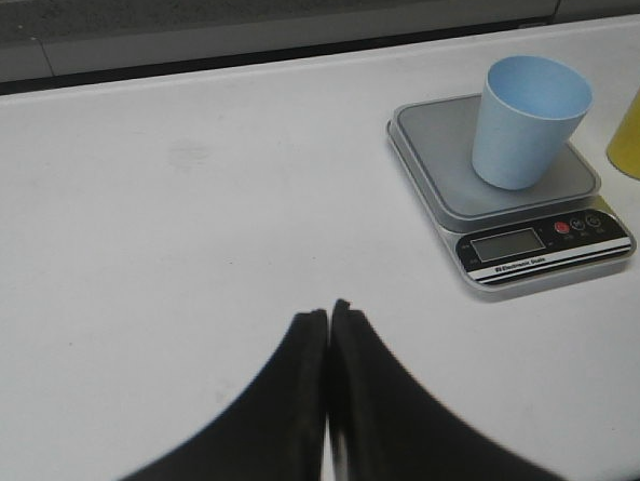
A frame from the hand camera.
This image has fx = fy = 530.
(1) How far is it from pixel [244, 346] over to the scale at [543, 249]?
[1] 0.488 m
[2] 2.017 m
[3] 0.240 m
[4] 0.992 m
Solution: 3
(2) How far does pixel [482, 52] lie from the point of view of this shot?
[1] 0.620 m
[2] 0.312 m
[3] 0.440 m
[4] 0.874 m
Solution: 1
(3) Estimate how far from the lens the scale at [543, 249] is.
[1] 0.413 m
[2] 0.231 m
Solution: 1
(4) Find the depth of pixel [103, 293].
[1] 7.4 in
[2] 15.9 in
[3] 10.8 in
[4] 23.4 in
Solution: 2
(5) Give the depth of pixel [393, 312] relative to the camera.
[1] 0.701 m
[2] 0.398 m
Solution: 2
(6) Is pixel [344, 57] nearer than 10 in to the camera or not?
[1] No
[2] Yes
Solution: 1
